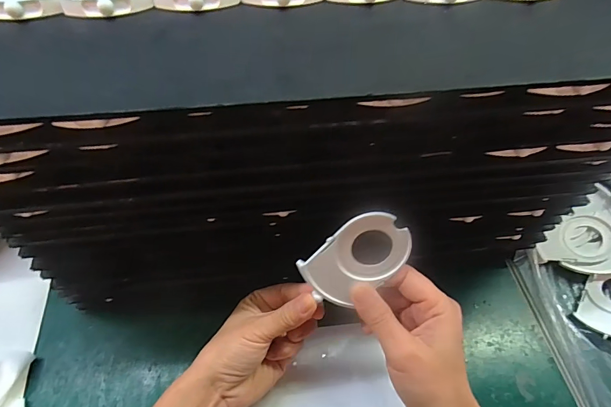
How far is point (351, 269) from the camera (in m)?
0.275
